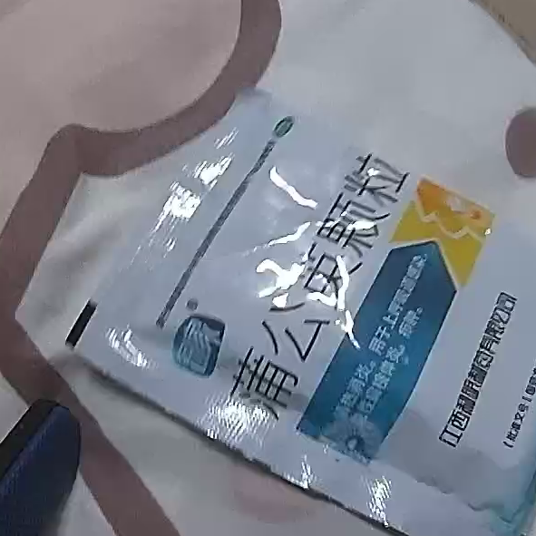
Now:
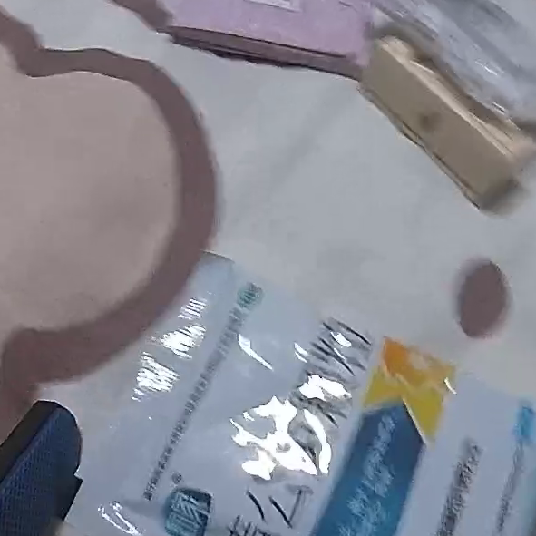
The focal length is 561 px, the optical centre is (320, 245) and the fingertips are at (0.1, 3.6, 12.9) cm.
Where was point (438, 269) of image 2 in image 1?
[491, 111]
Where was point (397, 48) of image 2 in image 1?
out of view
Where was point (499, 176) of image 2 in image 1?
out of view
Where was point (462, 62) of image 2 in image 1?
out of view
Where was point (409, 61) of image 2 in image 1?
out of view
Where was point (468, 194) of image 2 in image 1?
[526, 50]
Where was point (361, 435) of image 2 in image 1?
[388, 270]
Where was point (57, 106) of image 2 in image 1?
out of view
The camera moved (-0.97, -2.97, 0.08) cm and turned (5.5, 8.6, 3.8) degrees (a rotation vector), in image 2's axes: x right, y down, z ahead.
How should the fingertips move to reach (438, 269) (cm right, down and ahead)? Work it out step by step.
Match in image 1: (491, 111)
Lens distortion: too large to triangulate
Estimated depth ≈ 14.0 cm
Right of the camera = (x − centre x) × depth ÷ focal length = (438 − 320) × 14.0 ÷ 561 = 2.9 cm
Down from the camera = (y − centre y) × depth ÷ focal length = (269 − 245) × 14.0 ÷ 561 = 0.6 cm
From the fingertips = (right, down, depth) − fingertips = (2.9, 0.6, 14.0) − (0.1, 3.6, 12.9) = (2.8, -3.0, 1.1) cm
Between the fingers? no
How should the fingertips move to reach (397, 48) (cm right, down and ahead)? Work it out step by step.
Match in image 1: out of view, so can't triangulate
Estimated depth ≈ 16.1 cm
Right of the camera ≈ 2.3 cm
Down from the camera ≈ -6.0 cm
From the fingertips = (right, down, depth) − fingertips = (2.3, -6.0, 16.1) − (0.1, 3.6, 12.9) = (2.2, -9.6, 3.2) cm
Between the fingers? no
